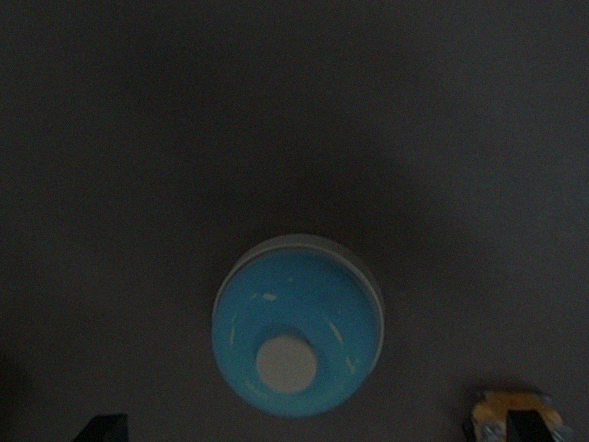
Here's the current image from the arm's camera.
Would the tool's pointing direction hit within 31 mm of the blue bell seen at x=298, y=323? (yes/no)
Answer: Yes
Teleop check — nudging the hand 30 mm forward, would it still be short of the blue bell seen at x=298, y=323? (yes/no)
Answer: Yes
